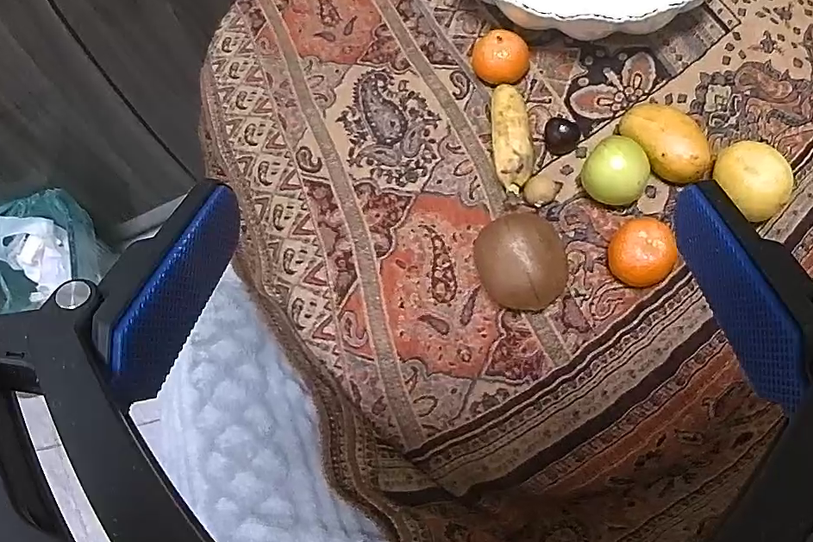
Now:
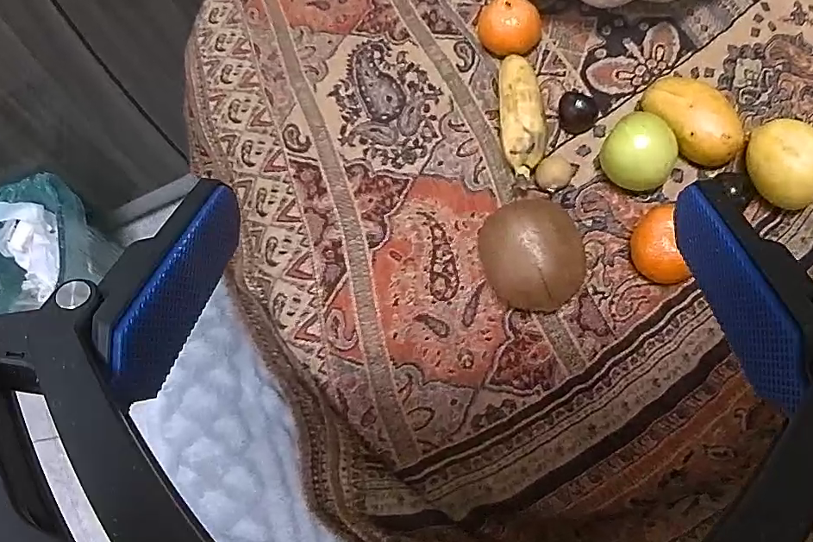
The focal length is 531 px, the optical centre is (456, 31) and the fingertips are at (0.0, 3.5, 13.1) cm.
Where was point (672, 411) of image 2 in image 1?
[646, 399]
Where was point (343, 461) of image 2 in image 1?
[359, 443]
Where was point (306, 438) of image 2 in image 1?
[326, 423]
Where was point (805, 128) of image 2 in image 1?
[767, 149]
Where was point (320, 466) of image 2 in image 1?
[338, 448]
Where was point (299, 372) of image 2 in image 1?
[317, 367]
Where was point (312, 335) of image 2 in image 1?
[328, 334]
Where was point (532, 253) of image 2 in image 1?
[521, 260]
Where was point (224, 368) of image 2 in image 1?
[251, 364]
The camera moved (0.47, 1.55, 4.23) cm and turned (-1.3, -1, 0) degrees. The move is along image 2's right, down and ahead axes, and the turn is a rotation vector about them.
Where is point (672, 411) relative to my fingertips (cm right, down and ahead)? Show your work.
Match in image 1: (646, 399)
Lens distortion: too large to triangulate
Depth ≈ 21.7 cm
Right of the camera ≈ 11.8 cm
Down from the camera ≈ 20.7 cm
From the fingertips = (right, down, depth) - fingertips = (11.8, 20.7, 21.7) - (0.0, 3.5, 13.1) = (11.8, 17.2, 8.6) cm
Would the fingertips close on that exact spot? no
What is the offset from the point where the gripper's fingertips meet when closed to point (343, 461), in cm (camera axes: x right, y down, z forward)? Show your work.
Match in image 1: (359, 443)
Lens distortion: too large to triangulate
Depth ≈ 19.6 cm
Right of the camera ≈ -5.6 cm
Down from the camera ≈ 21.4 cm
From the fingertips = (right, down, depth) - fingertips = (-5.6, 21.4, 19.6) - (0.0, 3.5, 13.1) = (-5.6, 17.9, 6.5) cm
Would the fingertips close on that exact spot? no
